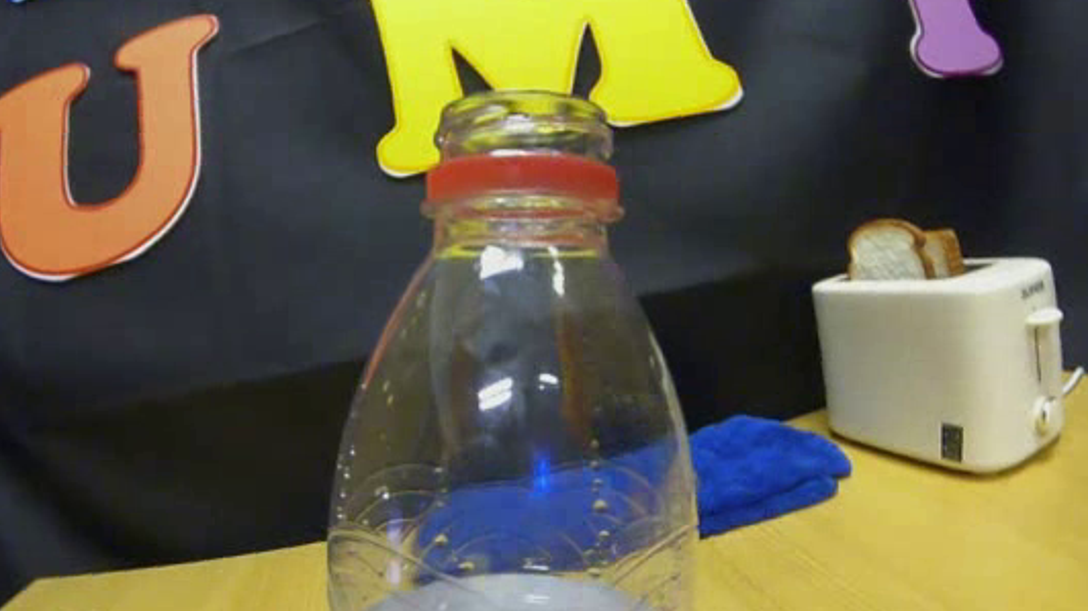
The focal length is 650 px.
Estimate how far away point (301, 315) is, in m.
0.52
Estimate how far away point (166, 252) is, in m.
0.51
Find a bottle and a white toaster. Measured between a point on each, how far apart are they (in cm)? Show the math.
Bottle: at (512, 515), depth ≈ 8.2 cm
White toaster: at (939, 348), depth ≈ 38.2 cm
Offset across the image ≈ 29.6 cm
Depth offset = 38.2 - 8.2 = 30.0 cm
Straight-line distance = √(offset across the image² + depth offset²) = √(29.6² + 30.0²) = 42.1 cm
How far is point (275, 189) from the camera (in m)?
0.51
